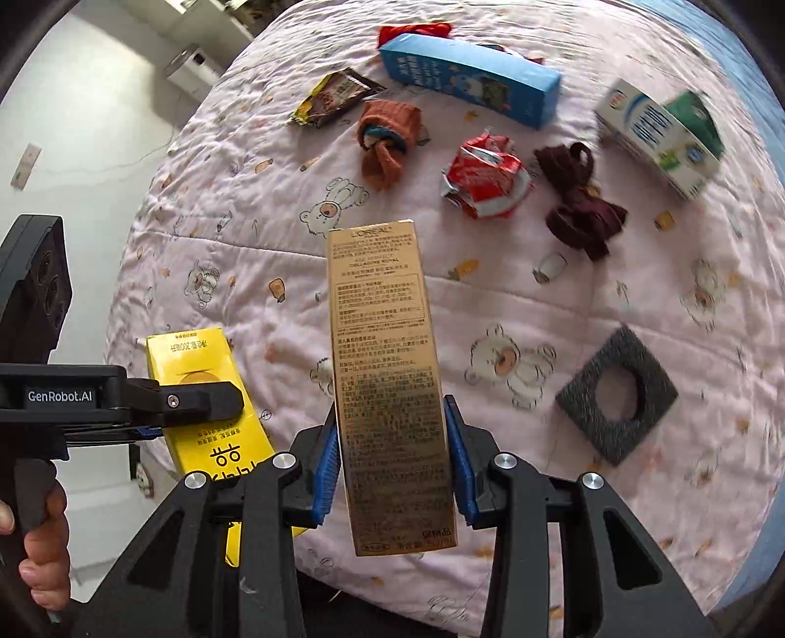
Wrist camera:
Is more or less of the dark red sock seen at (579, 201) found on the photo's right half than on its left half? Return JSON. -> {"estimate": "more"}
With a depth crop keeping only points closer than some threshold, which of the dark red sock seen at (579, 201) or the brown snack wrapper seen at (334, 98) could be kept while the other is removed? Return JSON. -> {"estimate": "the dark red sock"}
To correct an aim that landed on the dark red sock seen at (579, 201) when the rolled orange sock seen at (388, 140) was the target, which way in the image should it move, left or right? Return JSON. -> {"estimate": "left"}
